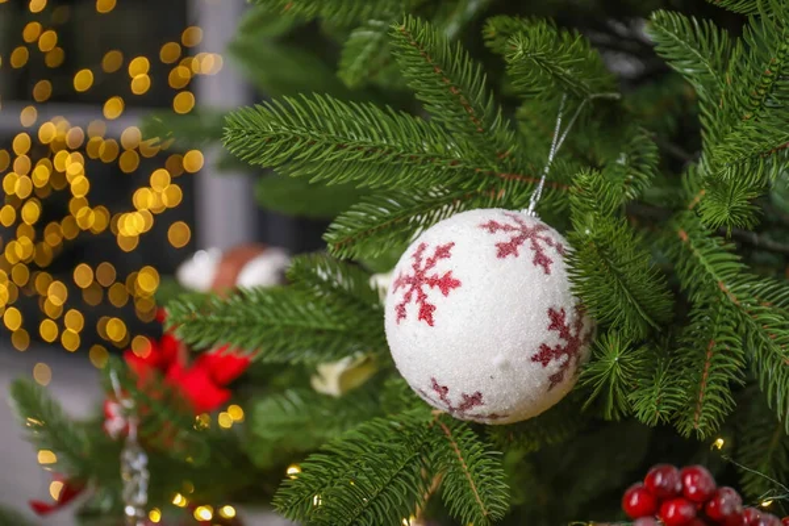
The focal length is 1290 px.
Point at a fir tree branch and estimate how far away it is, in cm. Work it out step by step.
Location: (358, 145)
Opposite edges: (226, 124), (537, 176)
Apparent size = √((537 - 226)² + (176 - 124)²) = 315 px
Physical size ≈ 11.9 cm
Depth = focal length · physical size / apparent size = 1290 · 11.9 / 315 = 48.7 cm
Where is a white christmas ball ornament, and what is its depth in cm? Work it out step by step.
Location: (488, 317)
Opposite edges: (459, 215), (517, 420)
Apparent size = √((517 - 459)² + (420 - 215)²) = 213 px
Physical size ≈ 7.7 cm
Depth = focal length · physical size / apparent size = 1290 · 7.7 / 213 = 46.6 cm
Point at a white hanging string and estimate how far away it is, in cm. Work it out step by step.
Location: (558, 145)
Opposite edges: (526, 212), (592, 95)
Apparent size = √((592 - 526)² + (212 - 95)²) = 134 px
Physical size ≈ 5.6 cm
Depth = focal length · physical size / apparent size = 1290 · 5.6 / 134 = 53.9 cm
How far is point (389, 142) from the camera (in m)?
0.486
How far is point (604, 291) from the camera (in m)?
0.453
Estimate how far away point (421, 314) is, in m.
0.467
